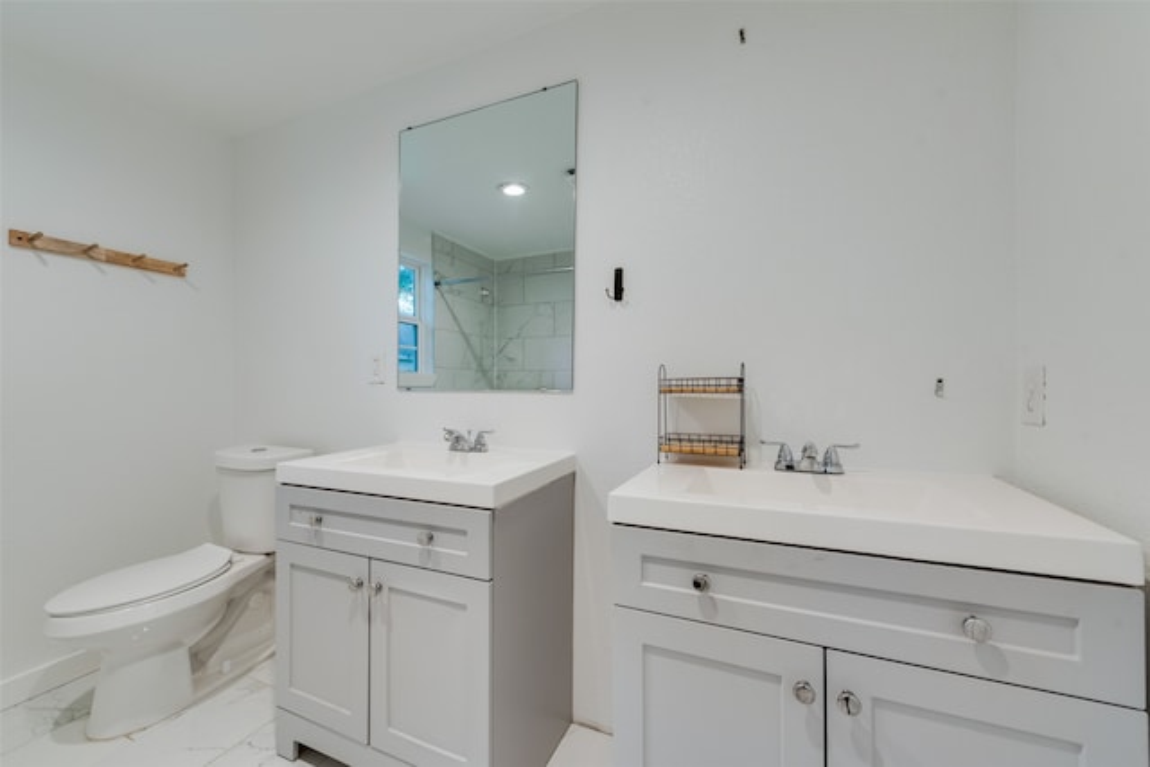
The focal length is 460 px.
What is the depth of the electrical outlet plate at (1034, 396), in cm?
102.4
